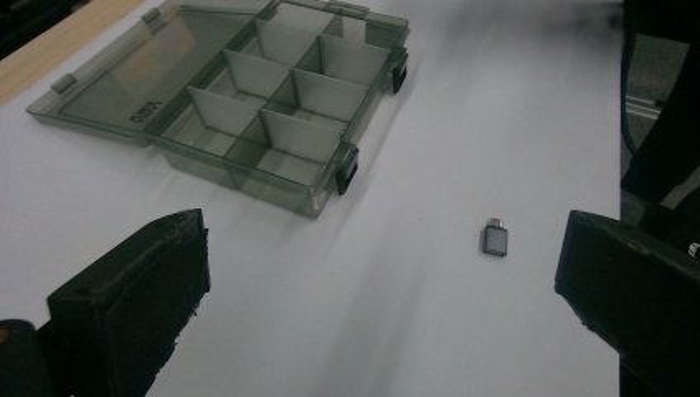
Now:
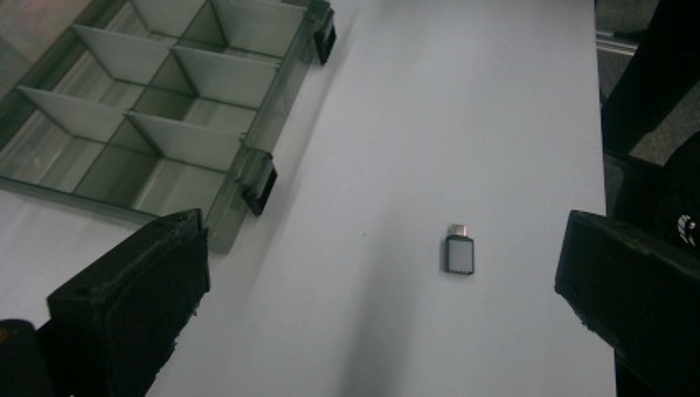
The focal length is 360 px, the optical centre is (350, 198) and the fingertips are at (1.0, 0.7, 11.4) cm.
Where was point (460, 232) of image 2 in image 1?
[497, 224]
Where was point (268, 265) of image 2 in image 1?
[345, 232]
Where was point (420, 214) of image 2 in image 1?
[465, 207]
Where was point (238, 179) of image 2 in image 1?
[335, 161]
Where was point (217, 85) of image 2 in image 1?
[316, 100]
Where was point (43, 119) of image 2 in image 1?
[193, 112]
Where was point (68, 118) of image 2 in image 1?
[209, 112]
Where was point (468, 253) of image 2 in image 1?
[502, 240]
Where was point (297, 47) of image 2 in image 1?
[381, 77]
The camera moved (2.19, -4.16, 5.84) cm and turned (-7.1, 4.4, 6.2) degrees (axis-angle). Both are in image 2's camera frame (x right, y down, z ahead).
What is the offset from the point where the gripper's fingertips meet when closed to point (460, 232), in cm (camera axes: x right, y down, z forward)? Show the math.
Match in image 1: (497, 224)
Lens distortion: small
Corrected for the turn = (497, 224) rotated by (7.1, -4.4, -6.2) degrees = (465, 165)
Disparity in y = 165 - 232 = -67 px
Pixels from centre = 165 - 198 = -33 px
Depth = (focal length * move down - pixels from centre * move ahead) / disparity = (360 * (-4.16) - (-33) * 5.84) / (-67) = (-1497.6 - (-192.72)) / (-67) = -1304.88 / (-67) = 19.5 cm
Right of the camera = (x - centre x) * depth / focal length = (460 - 350) * 19.5 / 360 = 6.0 cm
Down from the camera = (y - centre y) * depth / focal length = (232 - 198) * 19.5 / 360 = 1.8 cm
From the fingertips = (right, down, depth) - fingertips = (6.0, 1.8, 19.5) - (1.0, 0.7, 11.4) = (5.0, 1.1, 8.1) cm
Would the fingertips close on that exact spot? no
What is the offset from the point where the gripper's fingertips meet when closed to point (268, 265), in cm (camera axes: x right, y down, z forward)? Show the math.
Match in image 1: (345, 232)
Lens distortion: small
Corrected for the turn = (345, 232) rotated by (7.1, -4.4, -6.2) degrees = (319, 189)
Disparity in y = 189 - 265 = -76 px
Pixels from centre = 189 - 198 = -9 px
Depth = (focal length * move down - pixels from centre * move ahead) / disparity = (360 * (-4.16) - (-9) * 5.84) / (-76) = (-1497.6 - (-52.56)) / (-76) = -1445.04 / (-76) = 19.0 cm
Right of the camera = (x - centre x) * depth / focal length = (268 - 350) * 19.0 / 360 = -4.3 cm
Down from the camera = (y - centre y) * depth / focal length = (265 - 198) * 19.0 / 360 = 3.5 cm
From the fingertips = (right, down, depth) - fingertips = (-4.3, 3.5, 19.0) - (1.0, 0.7, 11.4) = (-5.3, 2.8, 7.6) cm
Would the fingertips close on that exact spot? no
